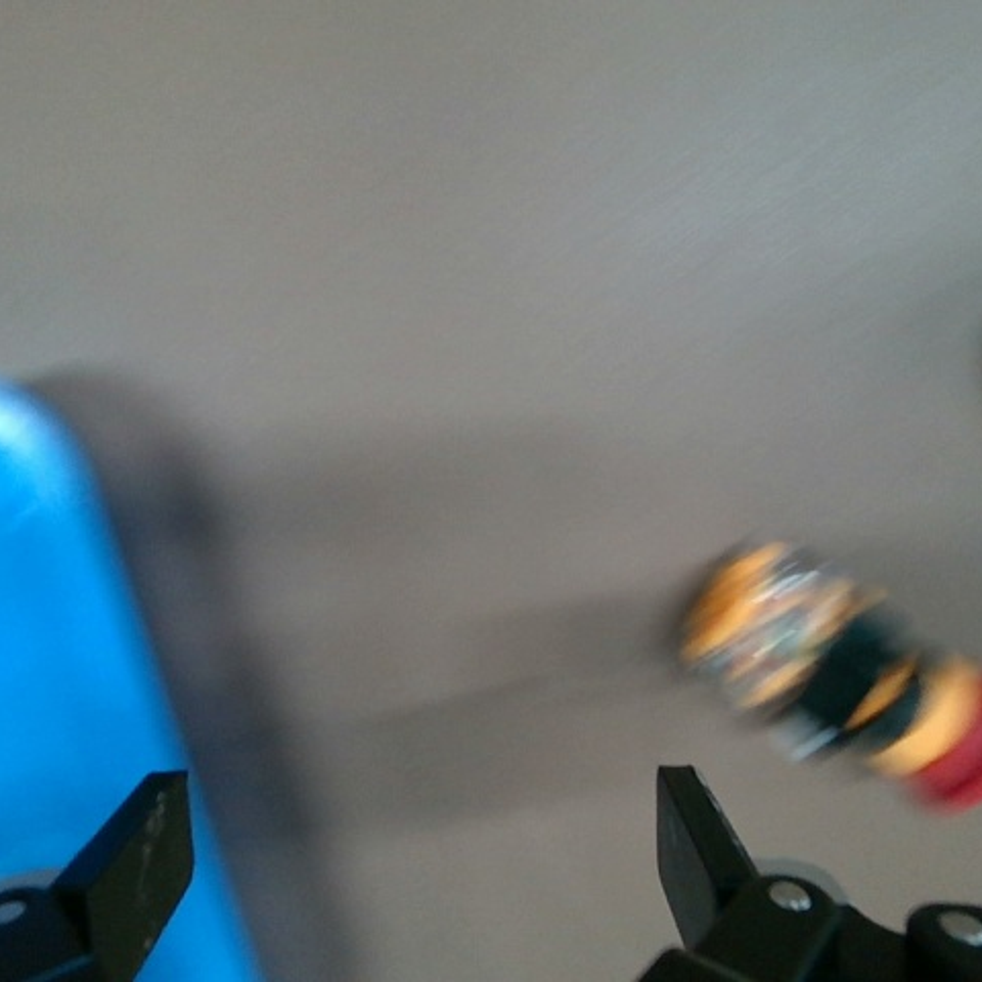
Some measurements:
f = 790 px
Prompt: How far do I need to slide sideways to line up with the red cap @ (980, 741), in cm?
Response: 13.3 cm right

Prompt: Along the approach direction, how far must the gripper still advance to reach the red cap @ (980, 741), in cm?
Response: 2.4 cm

